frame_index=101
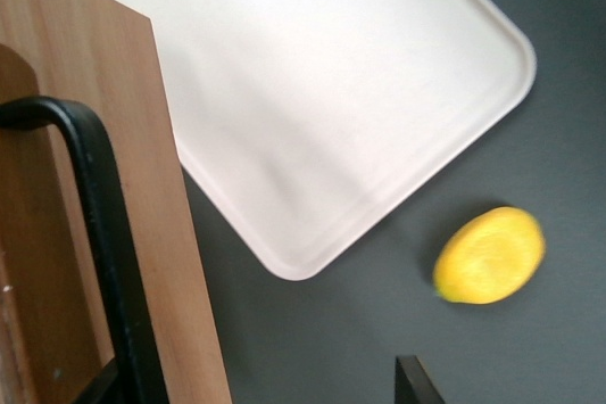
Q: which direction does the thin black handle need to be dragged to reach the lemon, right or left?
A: Right.
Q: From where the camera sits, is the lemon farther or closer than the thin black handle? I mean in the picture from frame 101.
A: Farther.
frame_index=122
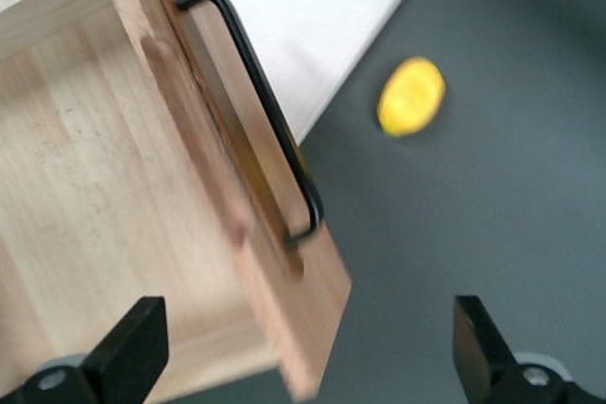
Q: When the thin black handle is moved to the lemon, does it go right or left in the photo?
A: Right.
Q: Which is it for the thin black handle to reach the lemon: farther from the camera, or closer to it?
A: Farther.
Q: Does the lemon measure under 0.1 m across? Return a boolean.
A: True
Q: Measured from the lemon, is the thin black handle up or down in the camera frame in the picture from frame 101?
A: Up.
